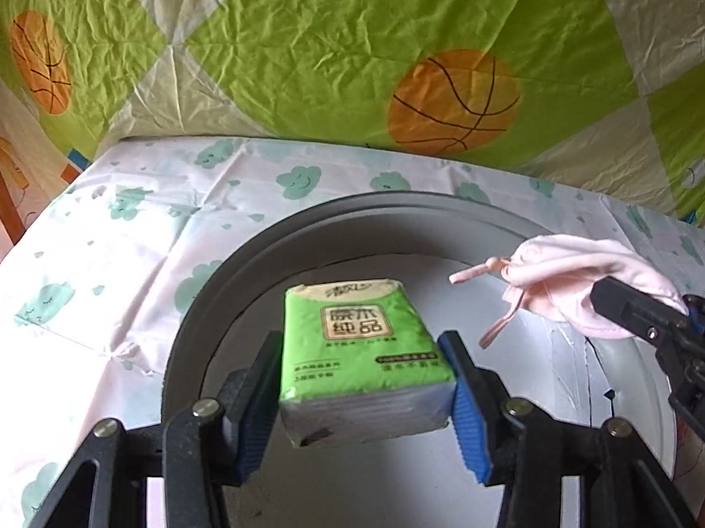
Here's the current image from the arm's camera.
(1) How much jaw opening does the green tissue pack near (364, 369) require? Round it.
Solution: 5 cm
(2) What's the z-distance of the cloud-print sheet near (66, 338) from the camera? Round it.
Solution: 18 cm
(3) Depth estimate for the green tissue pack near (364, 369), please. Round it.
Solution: 9 cm
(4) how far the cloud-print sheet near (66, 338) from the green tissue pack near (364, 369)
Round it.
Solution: 23 cm
